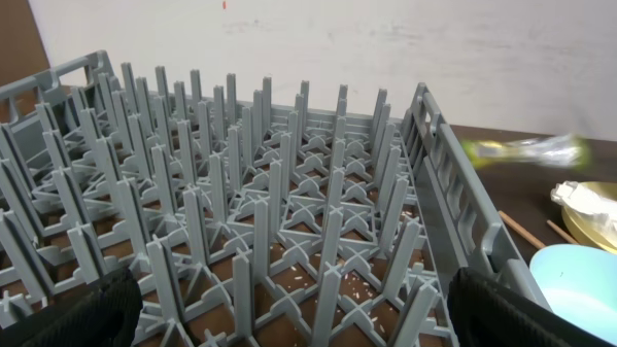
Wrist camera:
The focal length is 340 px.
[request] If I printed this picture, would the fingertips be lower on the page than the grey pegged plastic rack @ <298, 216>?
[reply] Yes.
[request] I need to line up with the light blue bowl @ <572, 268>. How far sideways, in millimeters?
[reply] About 239mm right.
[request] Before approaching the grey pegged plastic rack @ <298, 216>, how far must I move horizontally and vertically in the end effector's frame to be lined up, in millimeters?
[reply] It's 8mm right and 120mm down in the gripper's frame.
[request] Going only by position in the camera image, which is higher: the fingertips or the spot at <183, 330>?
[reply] In the camera image, the fingertips appear higher than the spot at <183, 330>.
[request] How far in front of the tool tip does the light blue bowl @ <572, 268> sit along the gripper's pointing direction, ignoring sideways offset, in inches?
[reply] Around 5.7in to go.
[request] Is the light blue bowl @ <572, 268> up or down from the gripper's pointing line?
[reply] In the gripper frame, pointing straight at the light blue bowl @ <572, 268> requires the gripper to move down.
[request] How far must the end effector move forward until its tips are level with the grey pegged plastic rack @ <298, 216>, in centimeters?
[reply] About 21.3cm, forward only.
